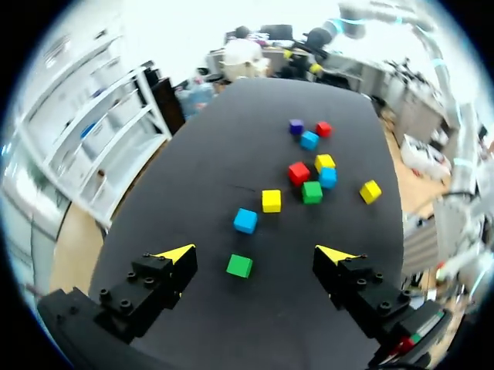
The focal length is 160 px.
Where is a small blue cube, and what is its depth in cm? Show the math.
Location: (245, 220)
Endpoints: (242, 231), (248, 210)
Size in pixels = sqrt((248 - 242)**2 + (231 - 210)**2) = 22 px
Physical size ~ 3.7 cm
Depth = focal length * physical size / size in pixels = 160 * 3.7 / 22 = 26.9 cm
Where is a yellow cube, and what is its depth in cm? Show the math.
Location: (272, 196)
Endpoints: (271, 190), (271, 212)
Size in pixels = 212 - 190 = 22 px
Physical size ~ 4.1 cm
Depth = focal length * physical size / size in pixels = 160 * 4.1 / 22 = 29.8 cm
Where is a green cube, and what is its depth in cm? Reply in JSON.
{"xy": [239, 265], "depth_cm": 22.7}
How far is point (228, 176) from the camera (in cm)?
36.0
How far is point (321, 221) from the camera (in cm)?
27.9
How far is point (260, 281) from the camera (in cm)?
23.4
